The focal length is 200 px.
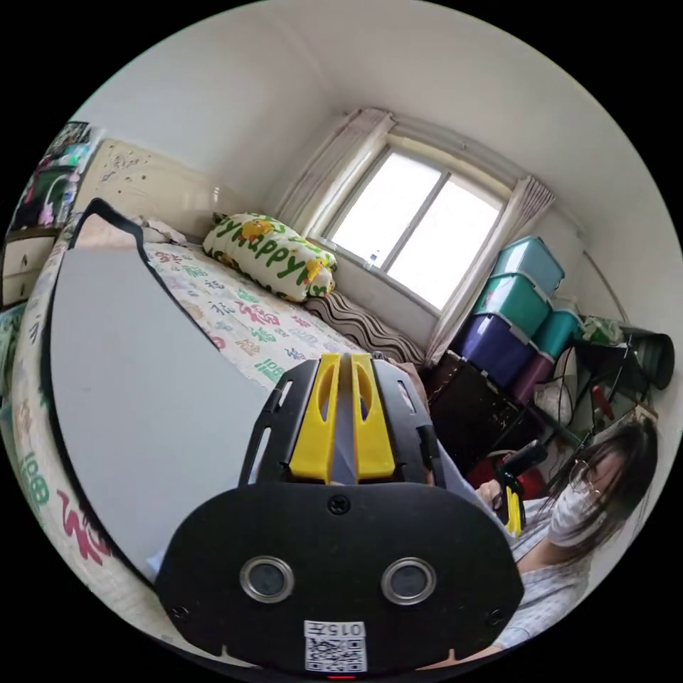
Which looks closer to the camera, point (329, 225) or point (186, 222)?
point (186, 222)

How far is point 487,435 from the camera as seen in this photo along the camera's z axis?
3.370ft

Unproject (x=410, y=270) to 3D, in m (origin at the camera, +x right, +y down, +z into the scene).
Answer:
(0.703, -0.807, 1.922)

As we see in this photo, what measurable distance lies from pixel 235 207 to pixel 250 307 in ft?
5.55

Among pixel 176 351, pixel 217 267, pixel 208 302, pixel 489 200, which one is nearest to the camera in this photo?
pixel 176 351

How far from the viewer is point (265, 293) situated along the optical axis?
1.35 metres

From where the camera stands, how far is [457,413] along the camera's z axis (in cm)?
110.7

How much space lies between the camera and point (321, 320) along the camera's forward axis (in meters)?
1.58

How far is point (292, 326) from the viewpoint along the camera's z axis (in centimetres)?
107.6

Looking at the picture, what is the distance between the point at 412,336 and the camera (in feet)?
5.88

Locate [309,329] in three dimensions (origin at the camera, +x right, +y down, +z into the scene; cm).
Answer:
(-20.8, -11.1, 118.9)

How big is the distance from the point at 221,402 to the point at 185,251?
144.1 centimetres

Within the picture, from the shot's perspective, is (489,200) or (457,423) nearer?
(457,423)

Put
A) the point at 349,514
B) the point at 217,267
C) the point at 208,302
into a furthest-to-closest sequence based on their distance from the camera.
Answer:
the point at 217,267
the point at 208,302
the point at 349,514

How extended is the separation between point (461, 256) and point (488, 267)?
1.511 ft

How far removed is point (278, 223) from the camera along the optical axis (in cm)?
150.1

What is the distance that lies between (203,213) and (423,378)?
257.4 centimetres

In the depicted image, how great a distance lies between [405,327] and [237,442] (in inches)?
67.70

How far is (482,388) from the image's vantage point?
105.2 centimetres

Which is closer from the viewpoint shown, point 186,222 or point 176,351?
point 176,351

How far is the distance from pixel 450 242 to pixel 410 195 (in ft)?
2.39

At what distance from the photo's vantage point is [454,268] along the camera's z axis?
1764 millimetres

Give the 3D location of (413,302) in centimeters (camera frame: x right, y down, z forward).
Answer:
(65.6, -42.8, 178.7)
